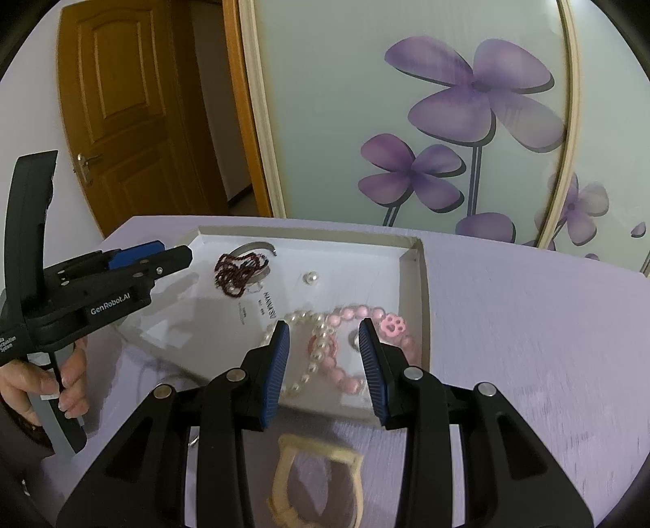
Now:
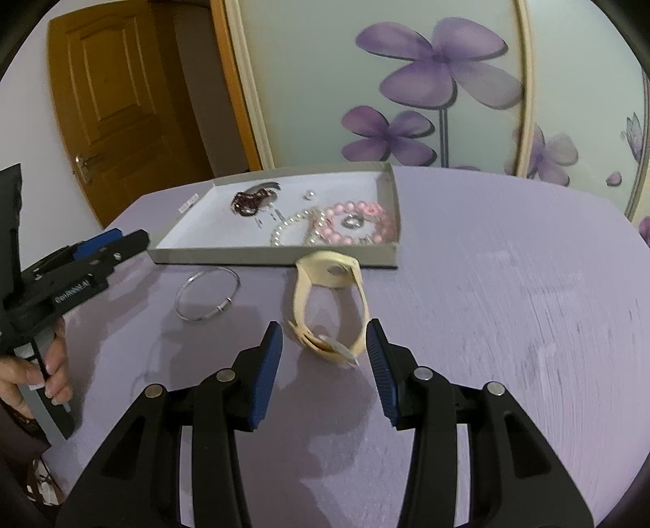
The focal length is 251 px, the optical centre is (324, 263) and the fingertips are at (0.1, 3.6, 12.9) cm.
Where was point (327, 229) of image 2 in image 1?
[328, 358]
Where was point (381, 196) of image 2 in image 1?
[405, 287]
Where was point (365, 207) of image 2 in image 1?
[383, 319]
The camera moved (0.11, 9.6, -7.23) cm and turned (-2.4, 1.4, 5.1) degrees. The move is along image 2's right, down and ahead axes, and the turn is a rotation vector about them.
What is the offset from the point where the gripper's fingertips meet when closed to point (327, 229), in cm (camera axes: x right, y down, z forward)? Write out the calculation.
In image 1: (328, 358)
Lens distortion: small
With the camera's turn undone = (328, 358) rotated by (2.4, -1.4, -5.1) degrees = (330, 346)
Shift in y = 346 − 229 = 117 px
Pixels from centre = 346 − 263 = 83 px
Depth = (focal length × move down − pixels from centre × move ahead) ÷ shift = (251 × 9.6 − 83 × (-7.23)) ÷ 117 = (2409.6 − (-600.09)) ÷ 117 = 3009.69 ÷ 117 = 25.7 cm
Right of the camera = (x − centre x) × depth ÷ focal length = (327 − 324) × 25.7 ÷ 251 = 0.3 cm
Down from the camera = (y − centre y) × depth ÷ focal length = (229 − 263) × 25.7 ÷ 251 = -3.5 cm
From the fingertips = (right, down, depth) − fingertips = (0.3, -3.5, 25.7) − (0.1, 3.6, 12.9) = (0.2, -7.1, 12.8) cm
Between the fingers? no
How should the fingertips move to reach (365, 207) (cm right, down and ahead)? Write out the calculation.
In image 1: (383, 319)
Lens distortion: small
With the camera's turn undone = (383, 319) rotated by (2.4, -1.4, -5.1) degrees = (380, 303)
Shift in y = 303 − 207 = 96 px
Pixels from centre = 303 − 263 = 40 px
Depth = (focal length × move down − pixels from centre × move ahead) ÷ shift = (251 × 9.6 − 40 × (-7.23)) ÷ 96 = (2409.6 − (-289.2)) ÷ 96 = 2698.8 ÷ 96 = 28.1 cm
Right of the camera ≈ 4.8 cm
Down from the camera ≈ -6.5 cm
From the fingertips = (right, down, depth) − fingertips = (4.8, -6.5, 28.1) − (0.1, 3.6, 12.9) = (4.7, -10.1, 15.2) cm
Between the fingers? no
